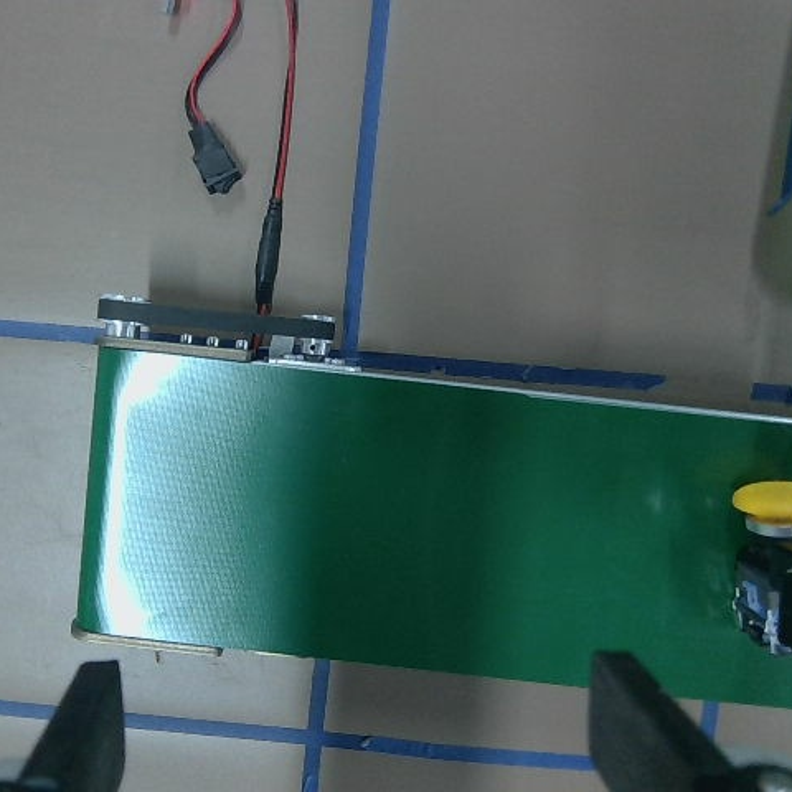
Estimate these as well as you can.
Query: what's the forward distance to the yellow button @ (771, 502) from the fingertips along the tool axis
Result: 211 millimetres
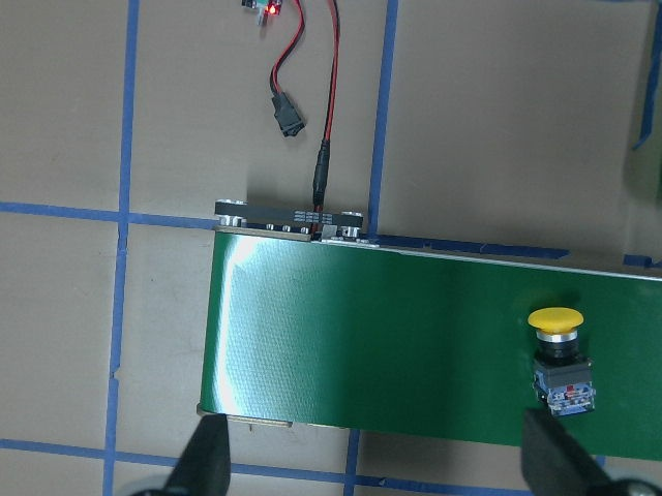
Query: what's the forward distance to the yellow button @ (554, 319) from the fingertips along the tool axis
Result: 209 millimetres
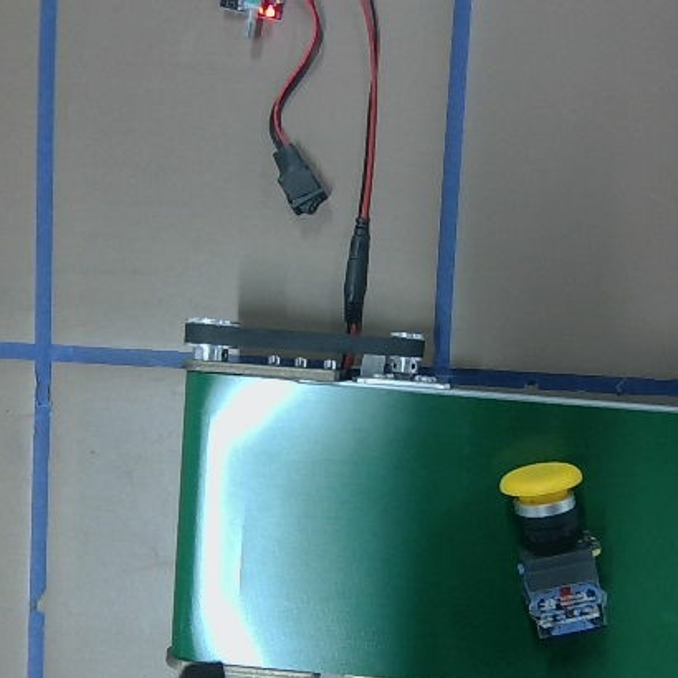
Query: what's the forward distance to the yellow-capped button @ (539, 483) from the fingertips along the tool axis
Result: 206 millimetres
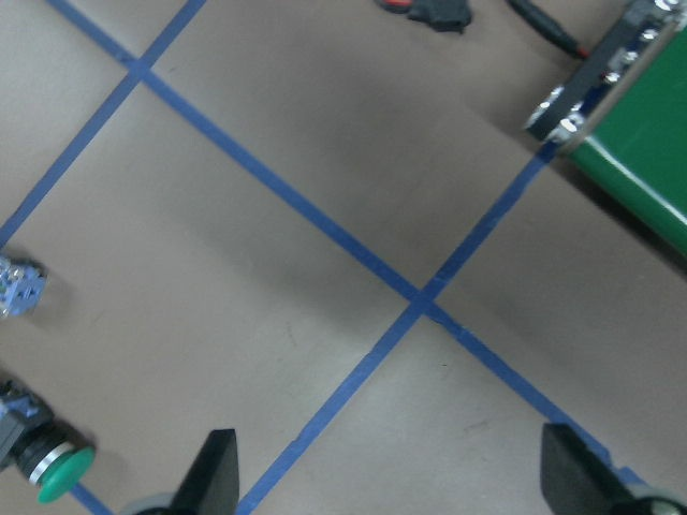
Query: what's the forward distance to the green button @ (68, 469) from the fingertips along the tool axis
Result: 123 millimetres
